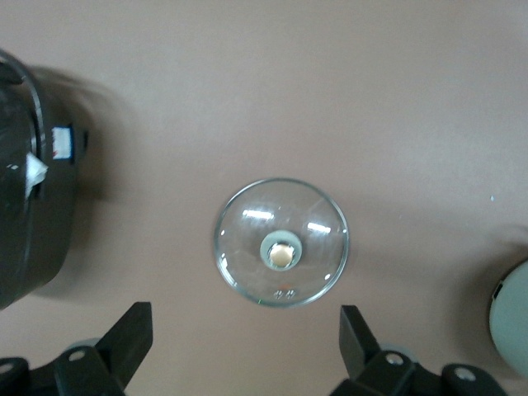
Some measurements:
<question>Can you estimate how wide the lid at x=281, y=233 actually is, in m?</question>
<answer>~0.240 metres</answer>
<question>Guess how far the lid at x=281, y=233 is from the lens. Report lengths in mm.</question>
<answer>~547 millimetres</answer>
